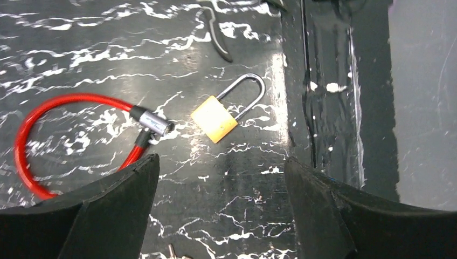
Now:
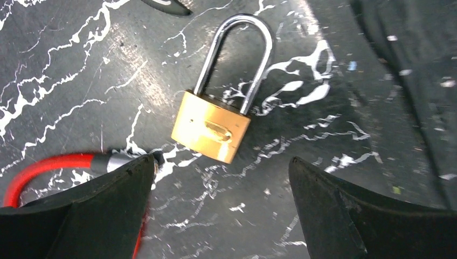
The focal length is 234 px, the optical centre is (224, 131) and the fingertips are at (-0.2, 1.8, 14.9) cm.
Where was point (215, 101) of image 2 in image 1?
[223, 107]
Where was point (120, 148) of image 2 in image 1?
[150, 110]
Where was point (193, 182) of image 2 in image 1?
[184, 149]
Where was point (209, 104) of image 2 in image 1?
[221, 106]
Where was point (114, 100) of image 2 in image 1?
[165, 81]
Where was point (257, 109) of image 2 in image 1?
[242, 122]
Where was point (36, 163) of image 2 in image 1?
[83, 93]
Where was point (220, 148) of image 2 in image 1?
[216, 131]
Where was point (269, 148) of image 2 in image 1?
[239, 146]
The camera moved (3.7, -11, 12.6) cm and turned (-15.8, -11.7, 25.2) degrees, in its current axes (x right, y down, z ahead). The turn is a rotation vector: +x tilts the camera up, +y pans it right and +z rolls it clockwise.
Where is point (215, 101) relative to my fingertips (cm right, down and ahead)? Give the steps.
Match in image 1: (223, 107)
Lens distortion: small
Without the rotation = (223, 107) rotated by (15.8, 11.7, -25.2) degrees = (246, 31)
Parallax in y = 31 - 101 = -70 px
Pixels from centre = 31 - 131 = -100 px
Depth = (focal length * move down - pixels from centre * move ahead) / parallax = (234 * (-11) - (-100) * 12.6) / (-70) = (-2574 - (-1260)) / (-70) = -1314 / (-70) = 18.8 cm
Right of the camera = (x - centre x) * depth / focal length = (215 - 224) * 18.8 / 234 = -0.7 cm
Down from the camera = (y - centre y) * depth / focal length = (101 - 131) * 18.8 / 234 = -2.4 cm
Offset = (right, down, depth) - fingertips = (-0.7, -2.4, 18.8) - (-0.2, 1.8, 14.9) = (-0.5, -4.2, 3.9) cm
Would closing now pinch that exact spot? no
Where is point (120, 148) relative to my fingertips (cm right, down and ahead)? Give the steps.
Match in image 1: (150, 110)
Lens distortion: small
Without the rotation = (150, 110) rotated by (15.8, 11.7, -25.2) degrees = (181, 70)
Parallax in y = 70 - 148 = -78 px
Pixels from centre = 70 - 131 = -61 px
Depth = (focal length * move down - pixels from centre * move ahead) / parallax = (234 * (-11) - (-61) * 12.6) / (-78) = (-2574 - (-768.6)) / (-78) = -1805.4 / (-78) = 23.1 cm
Right of the camera = (x - centre x) * depth / focal length = (120 - 224) * 23.1 / 234 = -10.3 cm
Down from the camera = (y - centre y) * depth / focal length = (148 - 131) * 23.1 / 234 = 1.7 cm
Offset = (right, down, depth) - fingertips = (-10.3, 1.7, 23.1) - (-0.2, 1.8, 14.9) = (-10.1, -0.1, 8.2) cm
Would closing now pinch that exact spot? no
